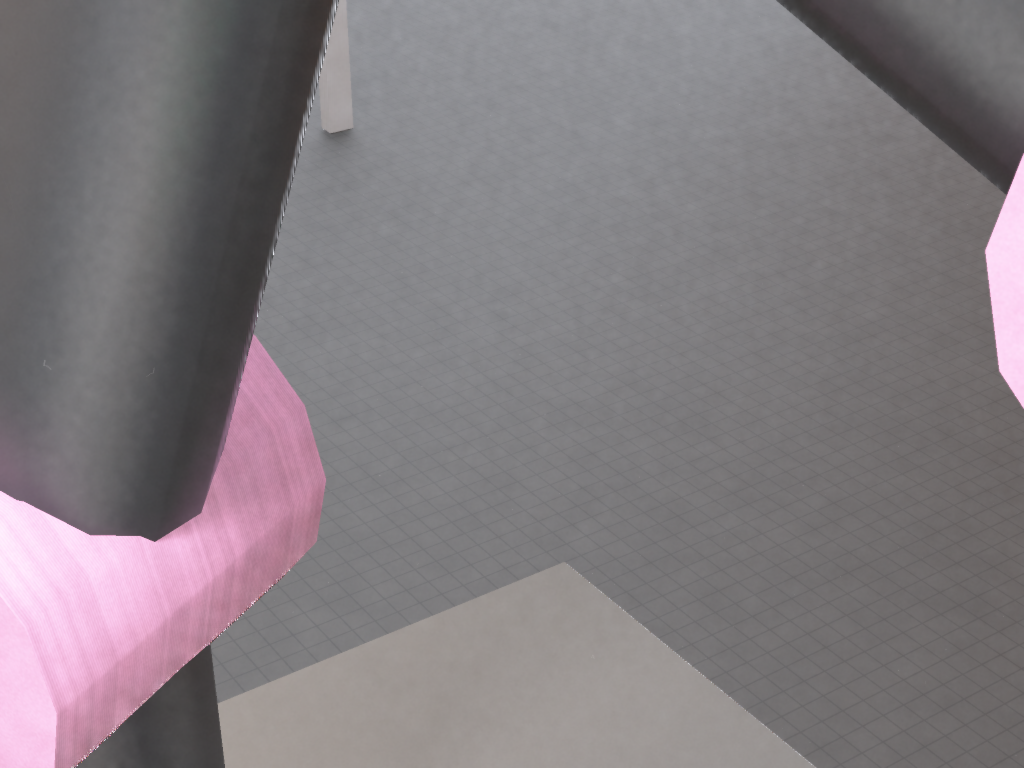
By my estimate, the point at (215, 621) is 1.3 feet from the camera.
Seen from the camera, of the point at (219, 665) and the point at (713, 257) the further one is the point at (713, 257).
In the depth comparison of the point at (778, 478) and the point at (703, 37), the closer one is the point at (778, 478).
Comparing the point at (343, 182) and the point at (259, 539), the more distant object is the point at (343, 182).
